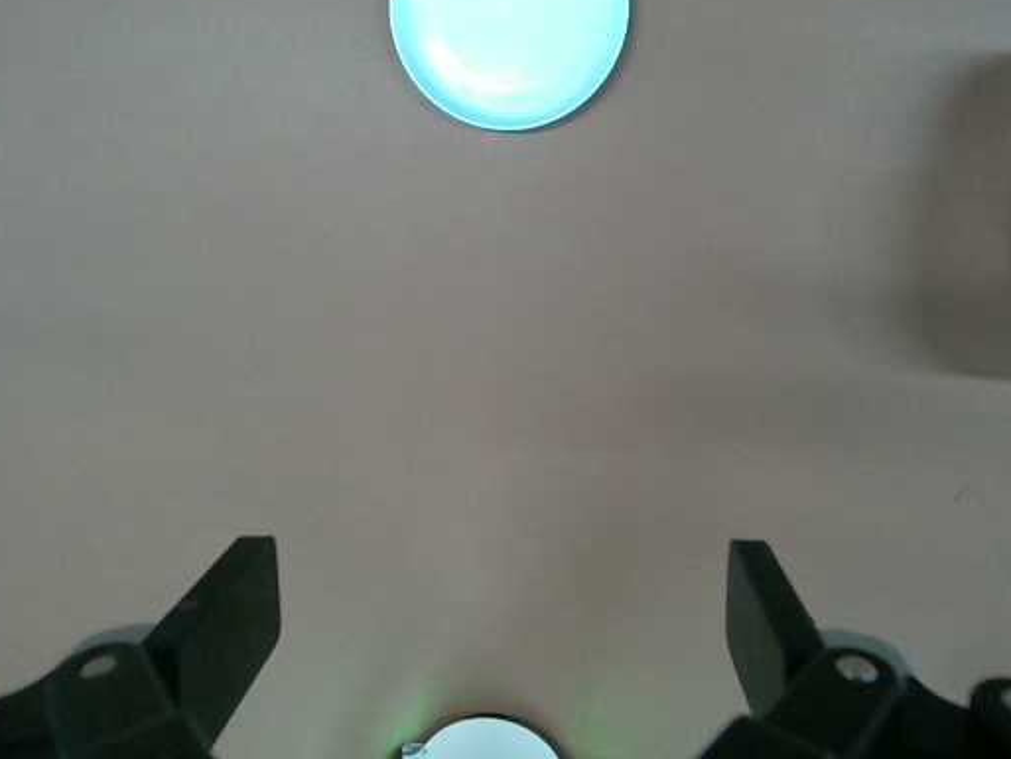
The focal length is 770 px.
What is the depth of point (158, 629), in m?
0.117
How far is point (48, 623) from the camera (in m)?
0.729
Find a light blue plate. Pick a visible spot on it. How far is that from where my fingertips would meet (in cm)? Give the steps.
Where the fingertips would meet: pixel (502, 583), depth ≈ 16.4 cm
Light blue plate: pixel (511, 0), depth ≈ 59.2 cm
Ahead = object depth - fingertip depth = 59.2 - 16.4 = 42.8 cm
Right of the fingertips ≈ -2.0 cm
Down from the fingertips ≈ -29.0 cm
Total distance = sqrt(ahead^2 + right^2 + down^2) = sqrt(42.8^2 + (-2.0)^2 + (-29.0)^2) = 51.7 cm
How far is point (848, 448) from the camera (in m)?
0.645
